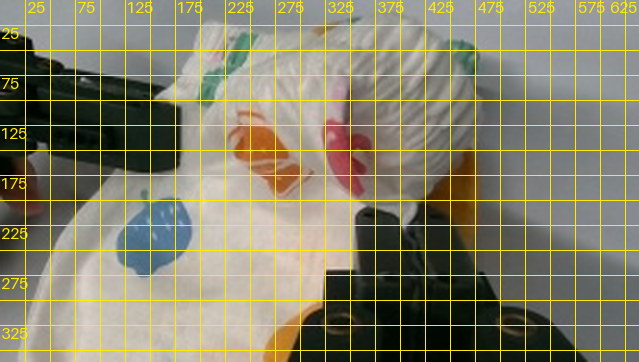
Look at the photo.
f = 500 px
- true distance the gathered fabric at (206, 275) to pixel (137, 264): 29 millimetres
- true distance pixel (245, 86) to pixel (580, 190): 85 millimetres
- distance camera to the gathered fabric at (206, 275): 126 millimetres
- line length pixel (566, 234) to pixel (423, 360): 60 millimetres
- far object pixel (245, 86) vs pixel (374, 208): pixel (245, 86)
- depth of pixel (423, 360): 73 millimetres
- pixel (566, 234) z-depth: 114 millimetres
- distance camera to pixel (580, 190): 117 millimetres
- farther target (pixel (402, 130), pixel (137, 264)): pixel (137, 264)
